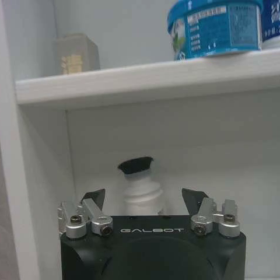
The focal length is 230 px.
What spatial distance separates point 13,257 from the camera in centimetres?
28.1

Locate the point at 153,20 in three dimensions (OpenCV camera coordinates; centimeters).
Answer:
(1.4, -12.5, 24.0)

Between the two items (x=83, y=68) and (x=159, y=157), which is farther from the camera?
(x=159, y=157)

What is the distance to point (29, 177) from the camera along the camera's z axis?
0.170 metres

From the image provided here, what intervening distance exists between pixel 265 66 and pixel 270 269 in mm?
215

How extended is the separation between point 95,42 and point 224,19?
0.144 m

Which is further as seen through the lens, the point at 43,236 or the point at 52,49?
the point at 52,49

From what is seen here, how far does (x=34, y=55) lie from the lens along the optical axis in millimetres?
189

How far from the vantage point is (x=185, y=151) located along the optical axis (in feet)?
0.804

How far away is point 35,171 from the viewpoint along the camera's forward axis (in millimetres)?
178

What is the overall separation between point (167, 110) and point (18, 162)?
15.0 centimetres

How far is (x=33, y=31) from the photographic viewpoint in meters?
0.191

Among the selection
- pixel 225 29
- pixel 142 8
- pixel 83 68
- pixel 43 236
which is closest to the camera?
pixel 225 29

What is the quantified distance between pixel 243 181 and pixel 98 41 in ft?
0.704

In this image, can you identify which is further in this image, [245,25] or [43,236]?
[43,236]

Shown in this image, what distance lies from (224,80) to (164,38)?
107 millimetres

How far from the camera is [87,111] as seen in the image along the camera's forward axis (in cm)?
24.9

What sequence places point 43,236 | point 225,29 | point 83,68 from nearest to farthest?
point 225,29, point 43,236, point 83,68

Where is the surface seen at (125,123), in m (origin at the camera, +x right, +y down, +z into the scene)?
(-0.016, -0.018, 0.248)

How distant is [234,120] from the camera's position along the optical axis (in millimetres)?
239

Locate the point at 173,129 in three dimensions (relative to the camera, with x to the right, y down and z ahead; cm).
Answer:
(3.5, -1.1, 24.4)

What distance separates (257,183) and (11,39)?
25.9 cm

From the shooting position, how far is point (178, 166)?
0.247m
